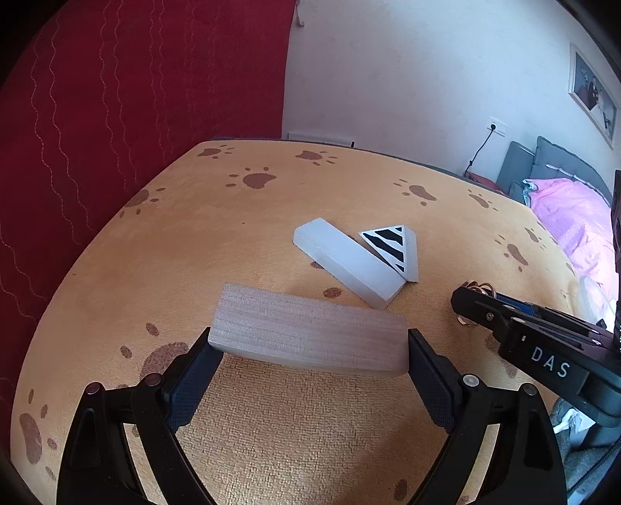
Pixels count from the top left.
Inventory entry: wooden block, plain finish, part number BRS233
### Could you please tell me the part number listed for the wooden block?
Part number BRS233

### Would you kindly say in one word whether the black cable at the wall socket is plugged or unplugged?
Plugged

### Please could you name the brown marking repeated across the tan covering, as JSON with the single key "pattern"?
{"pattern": "paw prints"}

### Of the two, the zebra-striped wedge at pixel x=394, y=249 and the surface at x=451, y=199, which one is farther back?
the surface at x=451, y=199

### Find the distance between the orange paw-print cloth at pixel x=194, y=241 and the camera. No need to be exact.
about 0.19 metres

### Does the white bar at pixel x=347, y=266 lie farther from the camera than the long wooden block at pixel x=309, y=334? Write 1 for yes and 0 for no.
1

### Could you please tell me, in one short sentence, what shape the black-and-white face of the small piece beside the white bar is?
The black-and-white face is triangular.

